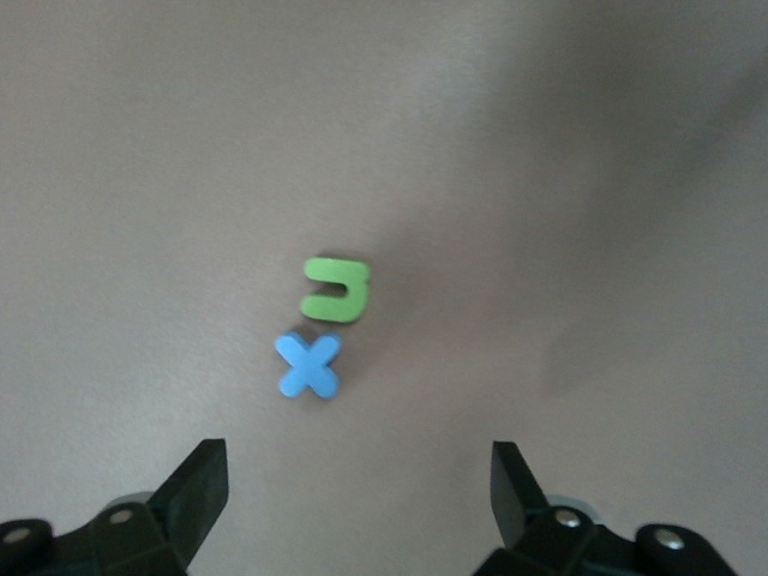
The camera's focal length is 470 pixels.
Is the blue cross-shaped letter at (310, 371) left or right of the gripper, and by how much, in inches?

Left: 0.8 in

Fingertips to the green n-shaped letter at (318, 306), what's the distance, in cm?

6.0 cm

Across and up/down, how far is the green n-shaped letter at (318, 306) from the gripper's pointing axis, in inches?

Left: 0.6 in; up: 2.2 in

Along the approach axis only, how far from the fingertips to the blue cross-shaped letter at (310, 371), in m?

0.017 m

